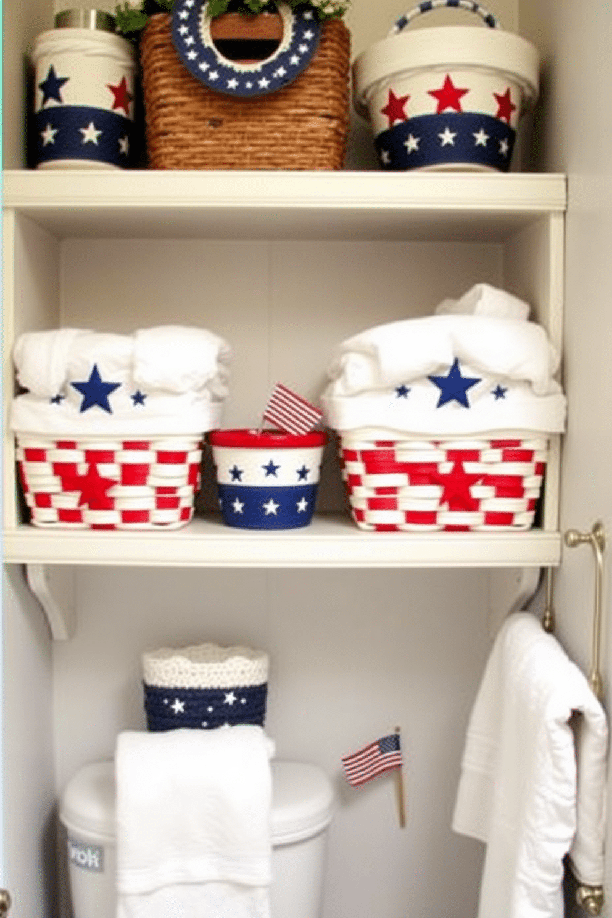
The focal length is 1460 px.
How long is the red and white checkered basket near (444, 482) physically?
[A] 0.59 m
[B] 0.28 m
B
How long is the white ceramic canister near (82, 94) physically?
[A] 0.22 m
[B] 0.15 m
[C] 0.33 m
A
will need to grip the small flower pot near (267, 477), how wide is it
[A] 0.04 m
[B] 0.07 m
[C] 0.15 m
C
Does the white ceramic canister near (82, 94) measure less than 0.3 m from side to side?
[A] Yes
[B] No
A
